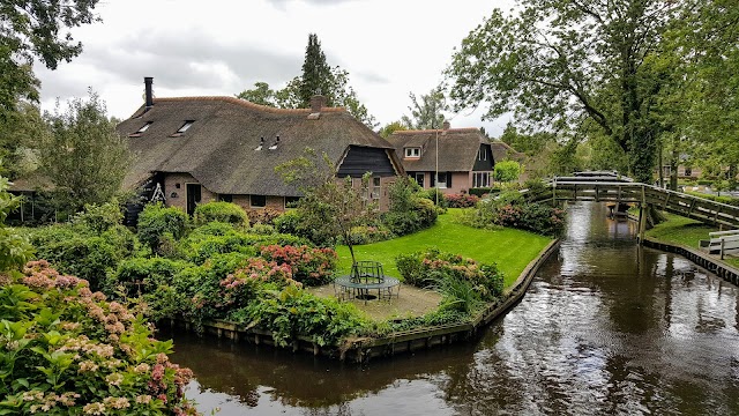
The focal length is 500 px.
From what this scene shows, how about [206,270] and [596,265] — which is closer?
[206,270]

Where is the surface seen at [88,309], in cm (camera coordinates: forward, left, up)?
(587, 327, -118)

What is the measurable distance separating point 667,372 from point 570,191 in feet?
67.6

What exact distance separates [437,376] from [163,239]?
40.5ft

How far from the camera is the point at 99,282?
15.3 metres

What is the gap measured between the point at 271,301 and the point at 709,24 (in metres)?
18.2

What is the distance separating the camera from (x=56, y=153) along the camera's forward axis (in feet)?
67.1

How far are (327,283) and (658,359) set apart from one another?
9.83m

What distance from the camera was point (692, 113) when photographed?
23.4 m

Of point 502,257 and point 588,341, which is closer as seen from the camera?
point 588,341

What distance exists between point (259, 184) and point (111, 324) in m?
22.3

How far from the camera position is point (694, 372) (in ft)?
38.7

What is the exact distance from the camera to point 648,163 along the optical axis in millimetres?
31844

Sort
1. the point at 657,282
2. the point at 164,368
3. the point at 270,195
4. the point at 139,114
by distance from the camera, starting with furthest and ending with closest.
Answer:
1. the point at 139,114
2. the point at 270,195
3. the point at 657,282
4. the point at 164,368

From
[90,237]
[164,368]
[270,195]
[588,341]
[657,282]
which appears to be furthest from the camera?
[270,195]

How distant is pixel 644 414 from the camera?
9875 millimetres

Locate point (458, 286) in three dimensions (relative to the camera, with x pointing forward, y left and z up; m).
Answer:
(14.50, -2.57, -2.24)

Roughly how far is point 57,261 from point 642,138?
1250 inches

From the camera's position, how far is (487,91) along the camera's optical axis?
107 feet

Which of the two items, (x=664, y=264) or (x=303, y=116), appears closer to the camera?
(x=664, y=264)

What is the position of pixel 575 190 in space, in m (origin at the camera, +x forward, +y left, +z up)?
(30.80, -12.59, 1.09)

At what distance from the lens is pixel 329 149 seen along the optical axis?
1118 inches

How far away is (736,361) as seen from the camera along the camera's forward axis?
12484 millimetres
